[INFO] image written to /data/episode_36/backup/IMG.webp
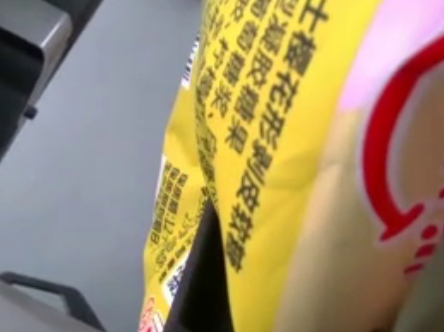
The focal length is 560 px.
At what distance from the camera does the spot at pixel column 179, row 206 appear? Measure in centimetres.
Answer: 10.8 centimetres
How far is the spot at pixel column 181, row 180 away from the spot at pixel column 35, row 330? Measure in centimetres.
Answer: 91.6 centimetres
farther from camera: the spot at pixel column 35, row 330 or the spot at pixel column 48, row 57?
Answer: the spot at pixel column 35, row 330
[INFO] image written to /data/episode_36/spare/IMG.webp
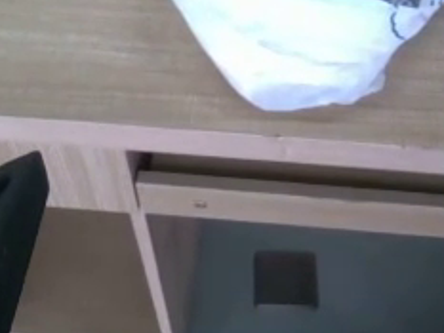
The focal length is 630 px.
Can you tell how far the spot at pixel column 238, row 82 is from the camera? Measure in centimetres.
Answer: 44.3 centimetres
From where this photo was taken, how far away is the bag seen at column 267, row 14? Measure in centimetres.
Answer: 41.9 centimetres
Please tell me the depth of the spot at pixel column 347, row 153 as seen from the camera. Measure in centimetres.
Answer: 44.9 centimetres
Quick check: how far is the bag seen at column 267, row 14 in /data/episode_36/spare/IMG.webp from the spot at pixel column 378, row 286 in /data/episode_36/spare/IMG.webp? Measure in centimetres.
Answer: 84.6 centimetres
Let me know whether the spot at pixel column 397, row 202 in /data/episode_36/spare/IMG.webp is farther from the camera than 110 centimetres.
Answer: no
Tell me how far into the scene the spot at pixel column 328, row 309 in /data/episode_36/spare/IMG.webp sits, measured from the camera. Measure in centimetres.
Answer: 113.0 centimetres
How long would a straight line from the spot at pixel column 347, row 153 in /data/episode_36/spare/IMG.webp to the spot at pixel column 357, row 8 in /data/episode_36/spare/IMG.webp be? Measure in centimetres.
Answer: 10.1 centimetres
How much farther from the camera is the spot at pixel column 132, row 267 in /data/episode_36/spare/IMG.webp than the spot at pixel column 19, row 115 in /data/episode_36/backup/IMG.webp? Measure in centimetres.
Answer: 61.0 centimetres
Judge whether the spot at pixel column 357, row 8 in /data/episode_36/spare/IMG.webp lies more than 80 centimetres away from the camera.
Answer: no
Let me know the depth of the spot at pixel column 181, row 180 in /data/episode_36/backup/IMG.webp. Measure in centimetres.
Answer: 10.7 centimetres
